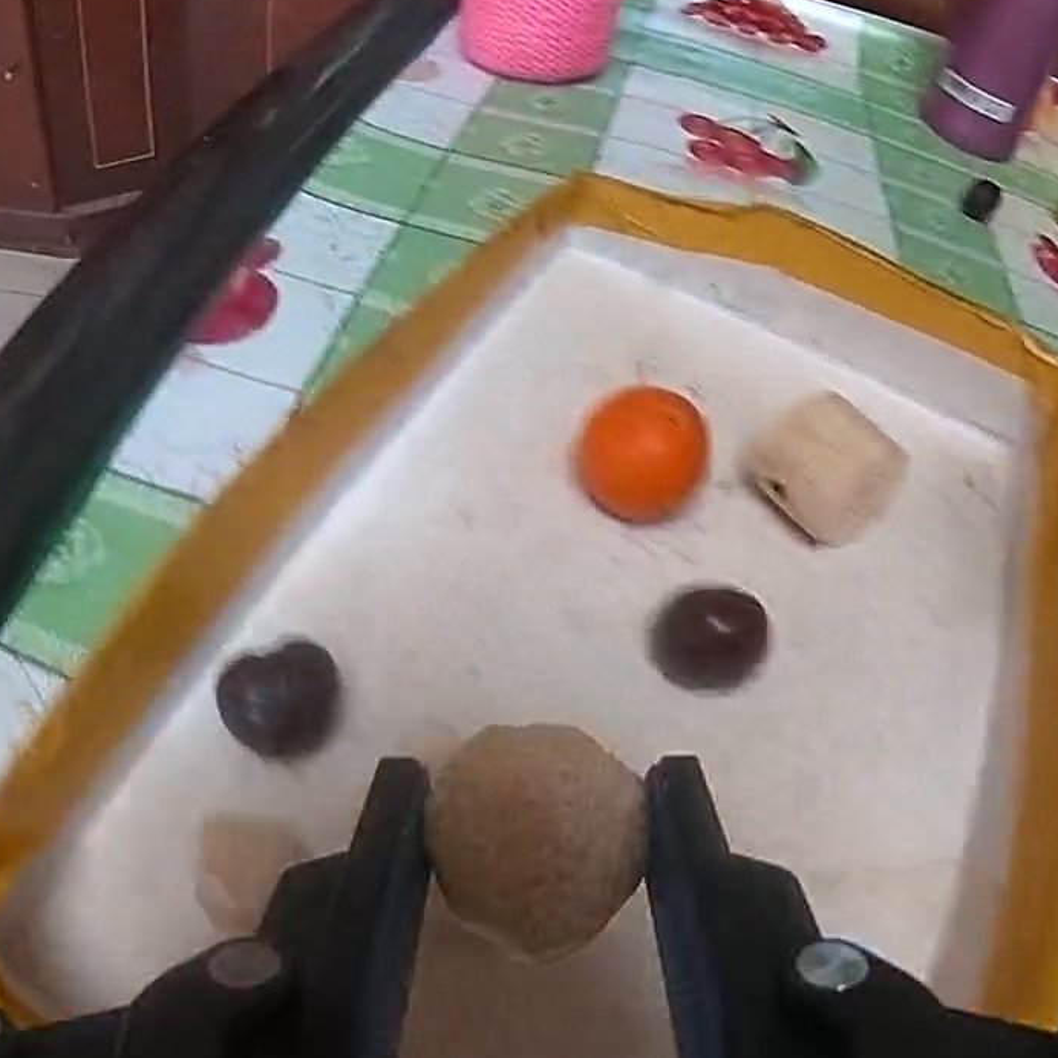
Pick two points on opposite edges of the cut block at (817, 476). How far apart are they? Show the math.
Real size: about 3.7 cm
Endpoints: (781, 515), (872, 419)
Size in pixels = sqrt((872 - 781)^2 + (515 - 419)^2) = 132 px
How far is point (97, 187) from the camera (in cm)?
136.5
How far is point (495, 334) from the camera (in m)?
0.289
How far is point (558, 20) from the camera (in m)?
0.386
